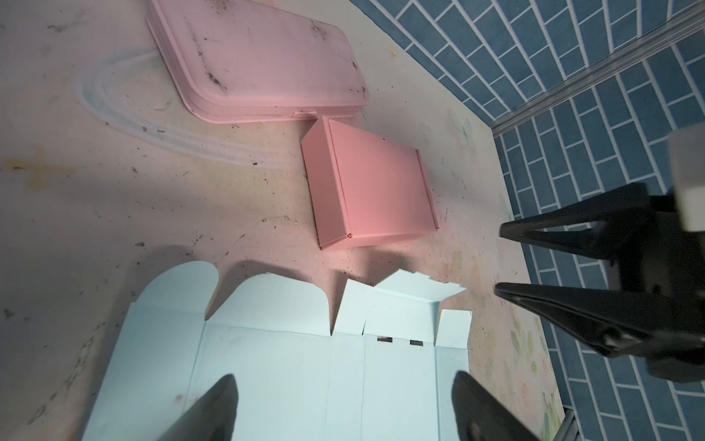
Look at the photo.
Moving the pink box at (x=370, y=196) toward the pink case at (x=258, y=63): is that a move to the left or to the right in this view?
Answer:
Left.
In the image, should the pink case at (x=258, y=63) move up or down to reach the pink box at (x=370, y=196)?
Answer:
Down.
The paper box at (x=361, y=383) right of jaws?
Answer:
Yes.
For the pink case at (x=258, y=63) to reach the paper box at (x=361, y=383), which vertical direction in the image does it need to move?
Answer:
Down.
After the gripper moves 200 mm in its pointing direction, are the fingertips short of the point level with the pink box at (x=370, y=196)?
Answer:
No.
